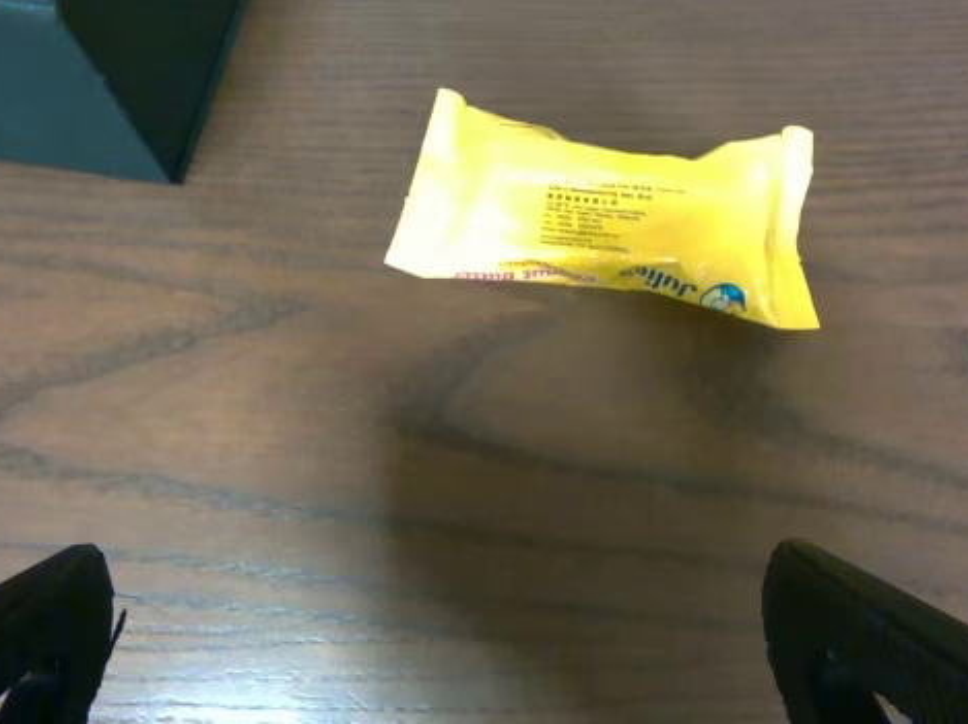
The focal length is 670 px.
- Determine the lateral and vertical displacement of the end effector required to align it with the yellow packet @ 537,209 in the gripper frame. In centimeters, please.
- It's 3.3 centimeters right and 2.6 centimeters up.
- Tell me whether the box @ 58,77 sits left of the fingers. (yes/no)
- yes
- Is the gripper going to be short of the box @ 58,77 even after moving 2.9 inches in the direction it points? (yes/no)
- yes
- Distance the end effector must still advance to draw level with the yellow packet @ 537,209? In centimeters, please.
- The yellow packet @ 537,209 is 13.1 centimeters ahead.
